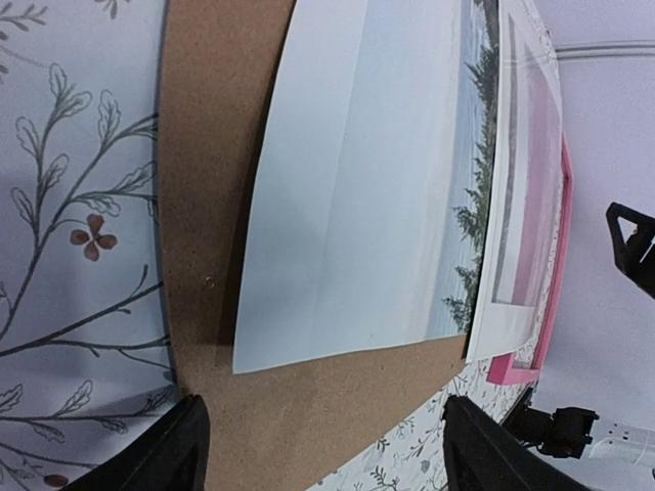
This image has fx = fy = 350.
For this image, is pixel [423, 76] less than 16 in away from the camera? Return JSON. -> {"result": true}
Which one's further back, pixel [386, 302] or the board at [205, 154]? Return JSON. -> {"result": "pixel [386, 302]"}
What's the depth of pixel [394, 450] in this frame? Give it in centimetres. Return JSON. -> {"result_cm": 20.5}
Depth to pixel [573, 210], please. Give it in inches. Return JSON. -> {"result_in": 24.8}
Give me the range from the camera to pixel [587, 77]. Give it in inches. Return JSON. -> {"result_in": 22.9}
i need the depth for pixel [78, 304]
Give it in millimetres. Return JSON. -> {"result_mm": 77}
